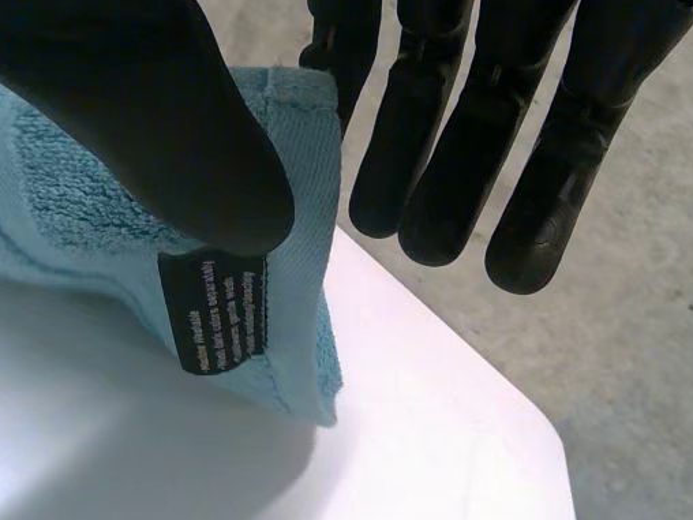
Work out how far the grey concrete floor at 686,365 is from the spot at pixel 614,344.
Approximately 8.1 centimetres.
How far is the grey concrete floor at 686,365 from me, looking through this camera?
I'd estimate 60.4 centimetres.
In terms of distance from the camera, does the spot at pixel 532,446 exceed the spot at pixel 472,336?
No
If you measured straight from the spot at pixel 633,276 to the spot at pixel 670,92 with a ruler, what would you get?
The distance is about 20.0 centimetres.
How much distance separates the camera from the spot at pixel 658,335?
I'd say 60.8 centimetres.
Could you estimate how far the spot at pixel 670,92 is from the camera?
Its depth is about 56.0 centimetres.
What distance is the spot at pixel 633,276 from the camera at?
60.4 centimetres.
